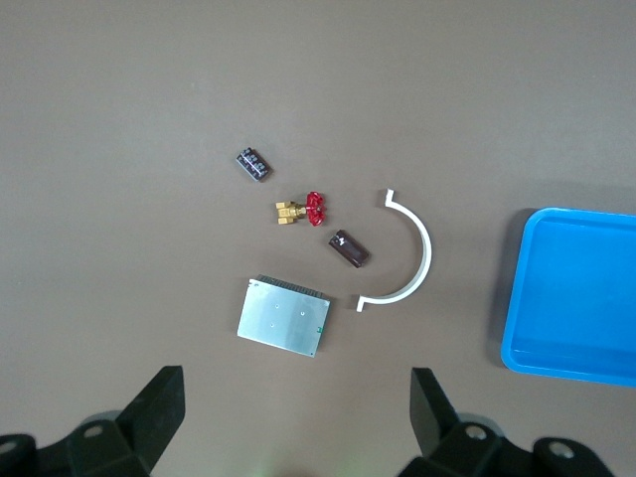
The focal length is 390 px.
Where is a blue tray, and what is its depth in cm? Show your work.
Location: (570, 325)
Edges: (567, 376), (586, 210)
Span in pixels = √((586 − 567)² + (376 − 210)²) = 167 px
Actual span ≈ 26.0 cm
Distance from the camera = focal length × actual span / span in pixels = 390 × 26.0 / 167 = 60.7 cm
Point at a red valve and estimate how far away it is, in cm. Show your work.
Location: (314, 206)
Edges: (312, 191), (318, 225)
Span in pixels = √((318 − 312)² + (225 − 191)²) = 35 px
Actual span ≈ 5.0 cm
Distance from the camera = focal length × actual span / span in pixels = 390 × 5.0 / 35 = 55.7 cm
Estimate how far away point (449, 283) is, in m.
0.620
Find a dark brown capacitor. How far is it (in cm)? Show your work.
Location: (343, 242)
Edges: (334, 235), (364, 261)
Span in pixels = √((364 − 334)² + (261 − 235)²) = 40 px
Actual span ≈ 6.0 cm
Distance from the camera = focal length × actual span / span in pixels = 390 × 6.0 / 40 = 58.5 cm
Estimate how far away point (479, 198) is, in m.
0.595
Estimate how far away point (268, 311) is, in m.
0.607
